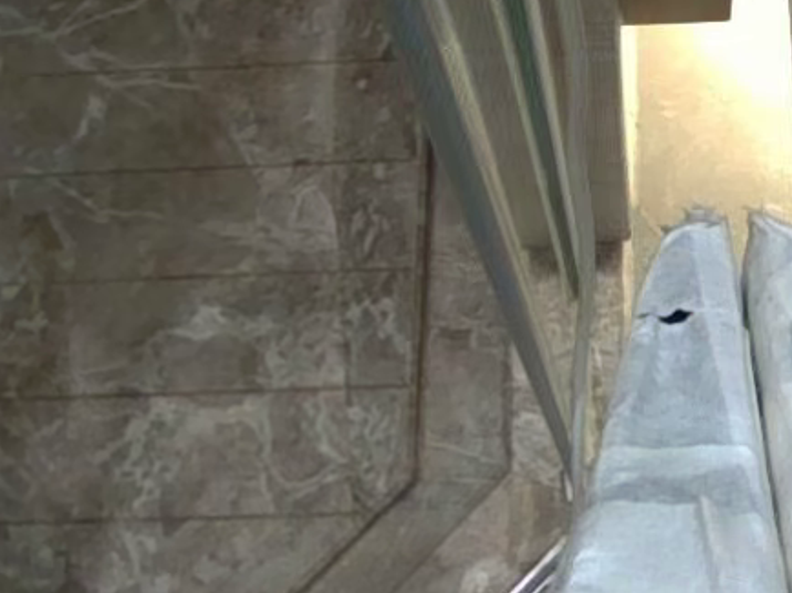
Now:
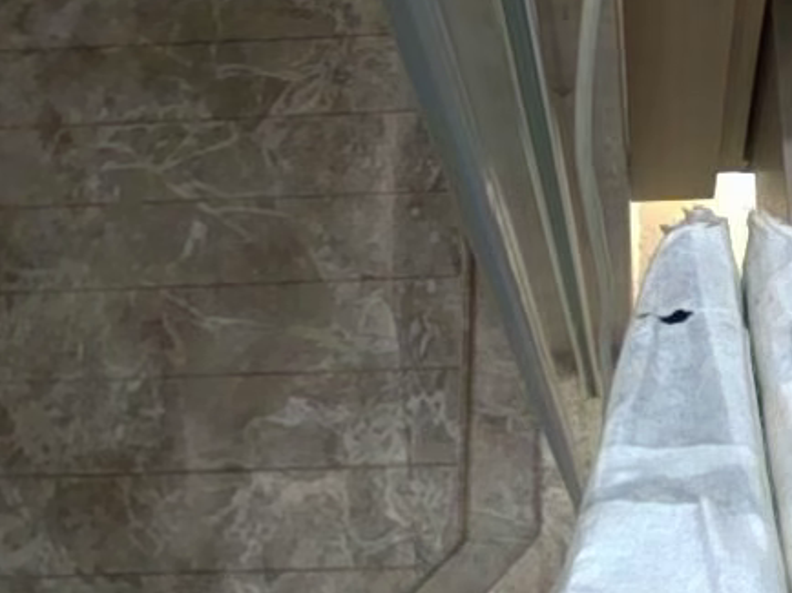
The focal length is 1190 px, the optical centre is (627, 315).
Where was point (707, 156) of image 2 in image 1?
out of view
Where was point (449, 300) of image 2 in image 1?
[401, 188]
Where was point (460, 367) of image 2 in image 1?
[413, 269]
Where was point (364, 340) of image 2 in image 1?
[294, 236]
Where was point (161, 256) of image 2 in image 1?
[50, 138]
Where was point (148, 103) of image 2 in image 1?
out of view
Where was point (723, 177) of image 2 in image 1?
out of view
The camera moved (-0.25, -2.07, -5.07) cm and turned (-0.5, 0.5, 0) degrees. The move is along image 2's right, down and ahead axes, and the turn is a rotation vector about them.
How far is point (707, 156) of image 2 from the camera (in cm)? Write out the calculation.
In image 1: out of view, so can't triangulate
Depth ≈ 20.7 cm
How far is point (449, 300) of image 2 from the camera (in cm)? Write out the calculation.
In image 1: (401, 188)
Lens distortion: small
Without the rotation = (401, 188) rotated by (0.5, -0.5, 0) degrees = (390, 177)
Shift in y = 177 − 300 = -123 px
Pixels from centre = 177 − 315 = -138 px
Depth = (focal length × move down − pixels from centre × move ahead) ÷ shift = (1190 × (-2.07) − (-138) × (-5.07)) ÷ (-123) = (-2463.3 − 699.66) ÷ (-123) = -3162.96 ÷ (-123) = 25.7 cm
